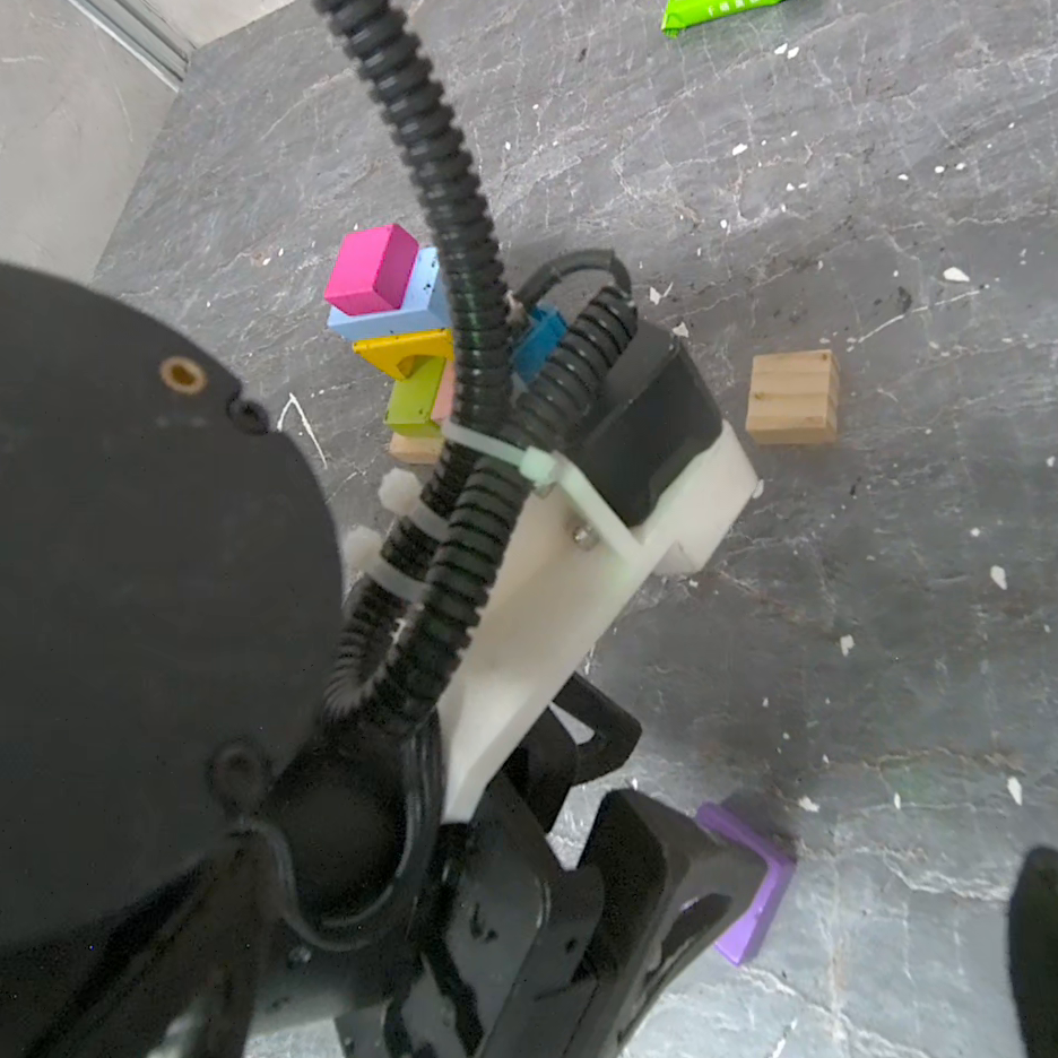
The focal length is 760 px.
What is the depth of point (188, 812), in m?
0.069
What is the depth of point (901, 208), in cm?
29.6
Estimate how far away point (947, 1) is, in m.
0.323
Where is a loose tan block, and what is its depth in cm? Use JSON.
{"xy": [792, 398], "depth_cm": 27.2}
